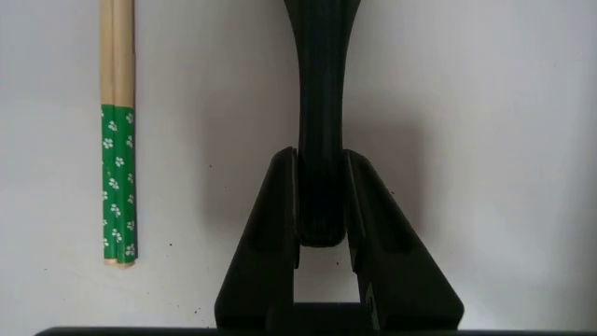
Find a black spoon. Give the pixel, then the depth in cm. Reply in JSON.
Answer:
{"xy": [321, 104], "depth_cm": 11.7}

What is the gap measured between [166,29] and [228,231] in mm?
100

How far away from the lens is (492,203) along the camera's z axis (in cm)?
14.2

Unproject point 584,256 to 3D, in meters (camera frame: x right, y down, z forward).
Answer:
(0.136, 0.041, 0.141)

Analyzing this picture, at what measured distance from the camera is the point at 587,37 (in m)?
0.136

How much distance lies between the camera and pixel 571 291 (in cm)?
14.2

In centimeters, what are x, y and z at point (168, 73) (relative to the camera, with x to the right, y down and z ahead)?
(-6.0, -4.5, 14.4)

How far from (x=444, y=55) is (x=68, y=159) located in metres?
0.185

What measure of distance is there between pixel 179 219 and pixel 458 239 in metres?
0.134

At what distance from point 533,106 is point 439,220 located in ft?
0.221

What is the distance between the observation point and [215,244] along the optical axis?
14.9 centimetres

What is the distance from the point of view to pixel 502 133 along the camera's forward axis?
0.140 metres

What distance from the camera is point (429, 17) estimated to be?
0.138 metres

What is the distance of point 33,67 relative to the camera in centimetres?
14.4

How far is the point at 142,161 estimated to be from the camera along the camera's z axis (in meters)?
0.147
